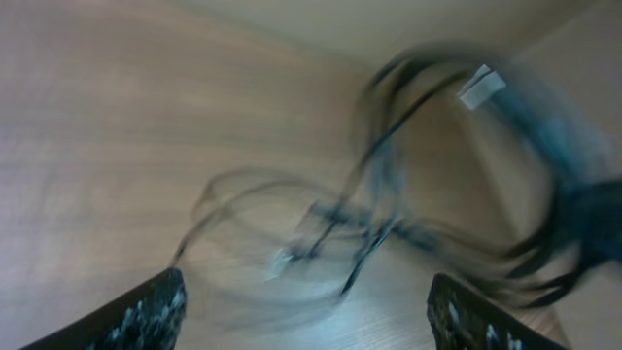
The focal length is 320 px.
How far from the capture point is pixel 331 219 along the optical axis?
475 millimetres

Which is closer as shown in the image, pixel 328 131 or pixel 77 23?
pixel 77 23

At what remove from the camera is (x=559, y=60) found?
770 mm

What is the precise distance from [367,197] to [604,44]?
0.680 m

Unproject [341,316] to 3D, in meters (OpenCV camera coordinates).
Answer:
(0.039, 0.184, 0.412)

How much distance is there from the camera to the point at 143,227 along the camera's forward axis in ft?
1.064

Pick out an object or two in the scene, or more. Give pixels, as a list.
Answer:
- cables [360, 219]

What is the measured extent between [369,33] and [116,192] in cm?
55.4

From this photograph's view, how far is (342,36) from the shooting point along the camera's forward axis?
639 mm

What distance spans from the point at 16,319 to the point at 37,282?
0.028m

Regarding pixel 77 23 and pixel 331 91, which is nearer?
pixel 77 23

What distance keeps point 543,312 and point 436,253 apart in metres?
0.368

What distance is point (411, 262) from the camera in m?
0.533

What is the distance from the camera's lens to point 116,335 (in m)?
0.063

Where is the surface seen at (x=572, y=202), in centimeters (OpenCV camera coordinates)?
(10.0, 1.0, 11.9)

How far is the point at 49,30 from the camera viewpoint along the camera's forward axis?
356 mm

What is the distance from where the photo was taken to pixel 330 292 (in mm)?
419

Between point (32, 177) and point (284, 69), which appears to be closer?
point (32, 177)
